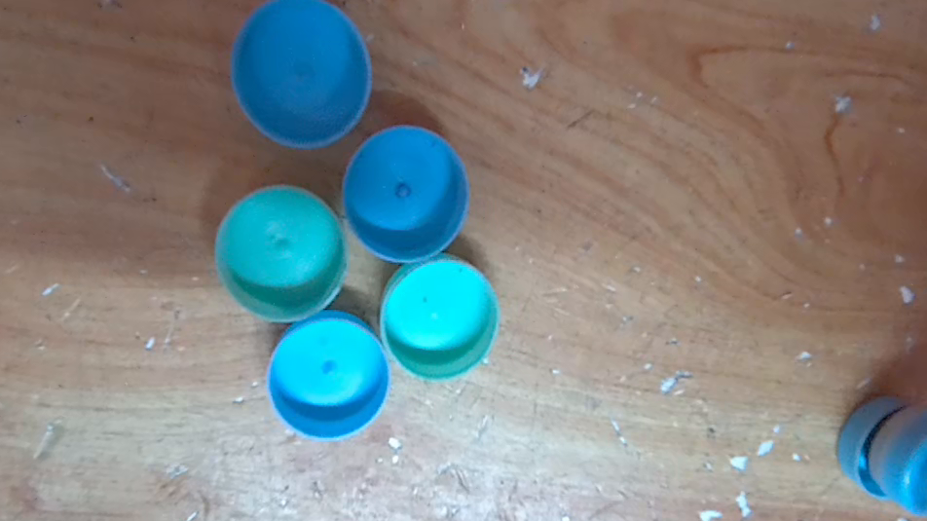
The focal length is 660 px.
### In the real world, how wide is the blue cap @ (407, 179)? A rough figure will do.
0.03 m.

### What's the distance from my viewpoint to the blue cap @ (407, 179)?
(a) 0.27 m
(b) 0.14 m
b

